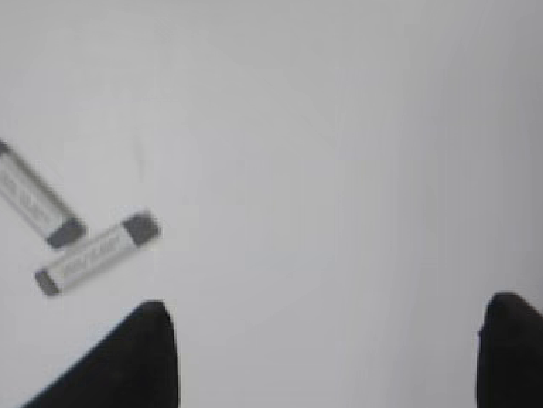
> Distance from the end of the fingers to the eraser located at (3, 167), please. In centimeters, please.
27.3
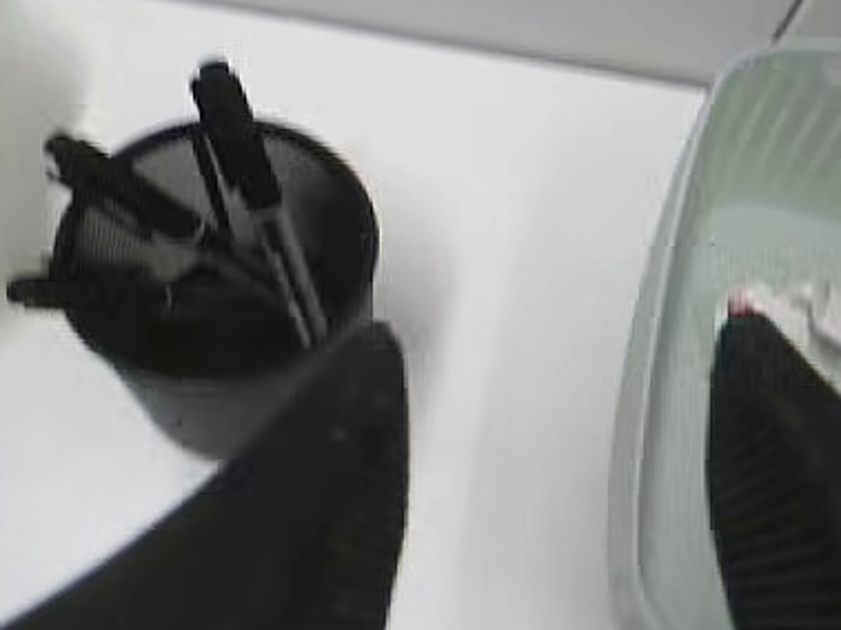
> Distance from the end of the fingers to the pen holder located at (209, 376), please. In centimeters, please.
18.1
